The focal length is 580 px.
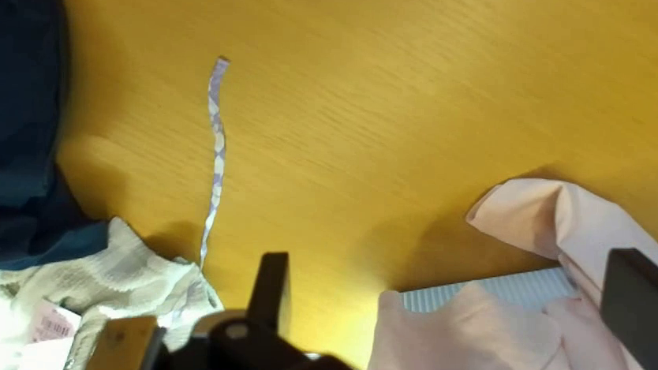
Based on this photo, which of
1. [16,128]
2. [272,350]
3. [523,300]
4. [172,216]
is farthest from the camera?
[172,216]

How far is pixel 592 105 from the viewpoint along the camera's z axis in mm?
454

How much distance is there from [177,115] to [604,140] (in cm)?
34.7

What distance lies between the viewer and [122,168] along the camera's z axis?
0.501m

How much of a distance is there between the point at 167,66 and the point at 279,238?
0.171 m

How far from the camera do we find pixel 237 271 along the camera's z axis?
528 mm

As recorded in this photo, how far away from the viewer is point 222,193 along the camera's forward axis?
50.3 cm

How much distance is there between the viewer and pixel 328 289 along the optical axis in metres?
0.534

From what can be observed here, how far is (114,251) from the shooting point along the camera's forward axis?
0.506m

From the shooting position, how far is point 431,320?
44.0 centimetres

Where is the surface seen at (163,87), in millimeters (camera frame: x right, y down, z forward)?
(-131, -78, 470)

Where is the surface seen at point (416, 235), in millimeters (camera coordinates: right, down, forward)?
(78, 45, 508)

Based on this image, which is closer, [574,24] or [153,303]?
[574,24]

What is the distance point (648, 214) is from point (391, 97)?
24.7 centimetres

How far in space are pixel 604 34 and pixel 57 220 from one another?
45.5 centimetres

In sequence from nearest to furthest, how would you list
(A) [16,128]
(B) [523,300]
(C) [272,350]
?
(C) [272,350] < (A) [16,128] < (B) [523,300]

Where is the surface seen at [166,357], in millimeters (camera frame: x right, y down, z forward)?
(-31, 33, 110)

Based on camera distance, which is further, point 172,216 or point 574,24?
point 172,216

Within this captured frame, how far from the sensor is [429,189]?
490 mm

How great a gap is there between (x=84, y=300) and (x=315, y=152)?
0.247m

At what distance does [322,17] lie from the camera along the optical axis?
0.439m

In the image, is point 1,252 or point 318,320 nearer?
point 1,252

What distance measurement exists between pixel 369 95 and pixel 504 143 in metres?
0.118
